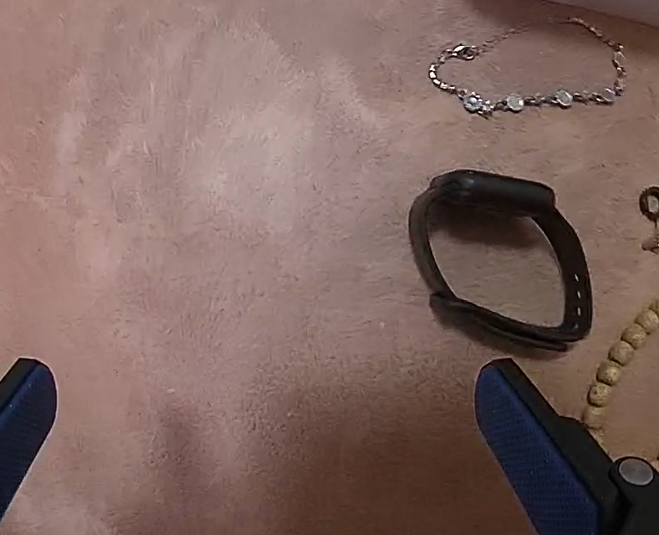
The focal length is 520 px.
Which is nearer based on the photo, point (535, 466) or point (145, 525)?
point (535, 466)

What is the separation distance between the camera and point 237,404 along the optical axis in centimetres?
17.9

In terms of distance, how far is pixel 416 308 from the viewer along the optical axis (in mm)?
181

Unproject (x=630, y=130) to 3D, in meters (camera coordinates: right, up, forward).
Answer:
(0.129, 0.053, 0.185)

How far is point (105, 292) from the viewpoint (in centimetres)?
18.1

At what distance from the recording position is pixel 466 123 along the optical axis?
185 mm

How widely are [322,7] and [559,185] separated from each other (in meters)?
0.118

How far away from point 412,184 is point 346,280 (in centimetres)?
4.2

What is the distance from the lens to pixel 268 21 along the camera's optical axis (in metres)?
0.188

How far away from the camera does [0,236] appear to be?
0.182m

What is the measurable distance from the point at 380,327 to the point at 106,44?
16.0 centimetres

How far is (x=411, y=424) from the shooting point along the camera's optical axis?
0.179m

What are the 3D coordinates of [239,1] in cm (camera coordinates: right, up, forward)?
(-3.5, 10.9, 18.9)

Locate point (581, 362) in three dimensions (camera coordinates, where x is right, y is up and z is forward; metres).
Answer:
(0.098, -0.038, 0.180)

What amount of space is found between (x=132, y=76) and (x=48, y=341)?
0.371 ft

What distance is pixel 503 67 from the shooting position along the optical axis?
0.613 feet

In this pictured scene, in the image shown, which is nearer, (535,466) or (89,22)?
(535,466)

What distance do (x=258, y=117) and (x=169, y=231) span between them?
0.054 meters

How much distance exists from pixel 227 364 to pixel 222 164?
7.4 cm

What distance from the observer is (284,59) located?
18.7 centimetres
